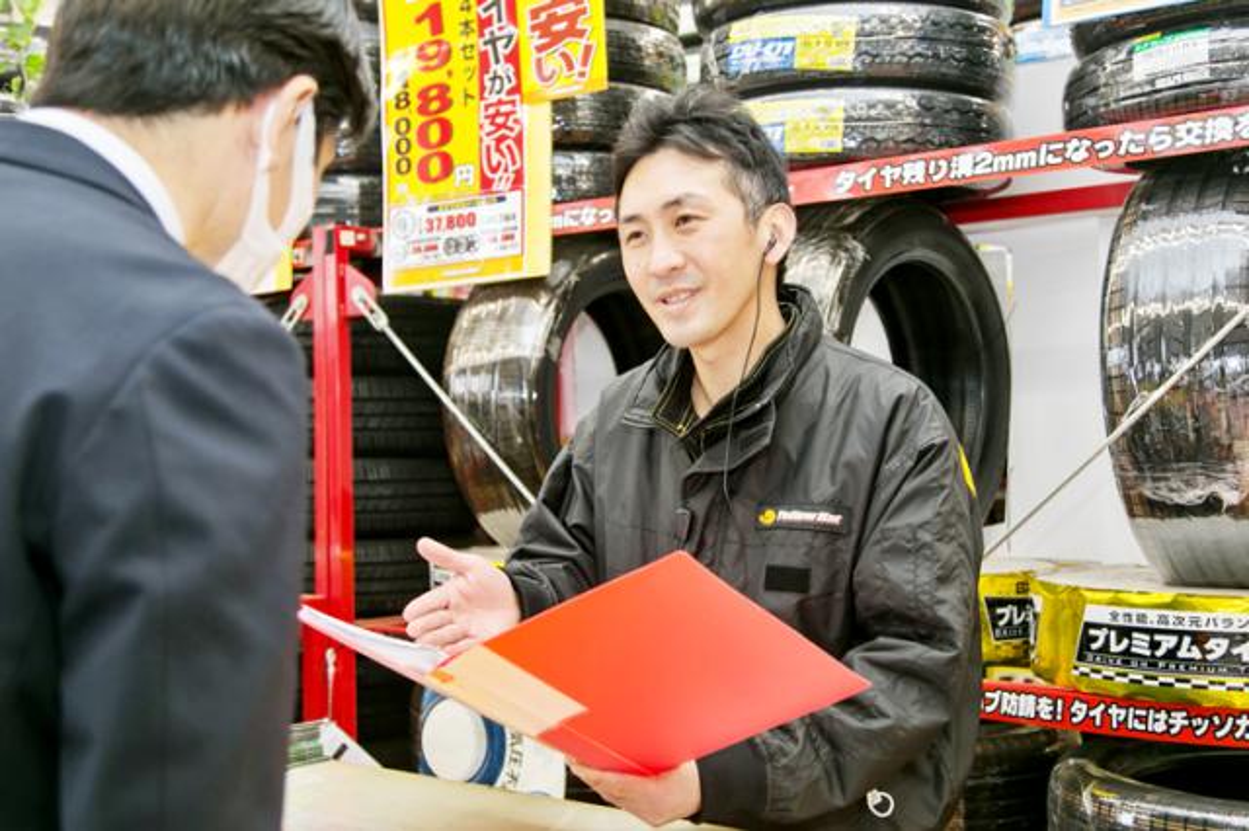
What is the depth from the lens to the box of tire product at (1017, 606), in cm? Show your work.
Opposite edges: (1015, 560), (1006, 665)
Physical size parallel to the image plane ≈ 21.2 cm
Size in pixels = √((1015 - 1006)² + (665 - 560)²) = 105 px
Focal length ≈ 1360 px
Distance from the camera = focal length × physical size / size in pixels = 1360 × 21.2 / 105 = 274.6 cm
